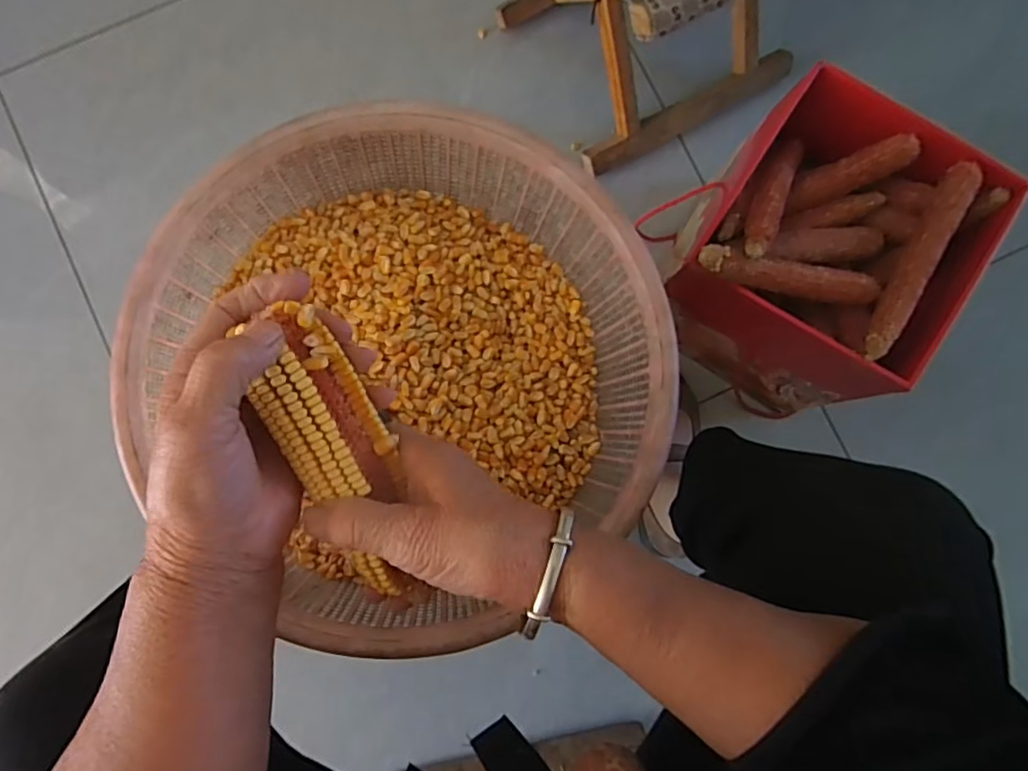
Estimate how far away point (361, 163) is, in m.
0.387
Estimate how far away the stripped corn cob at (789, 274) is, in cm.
53.8
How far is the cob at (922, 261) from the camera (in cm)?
54.6
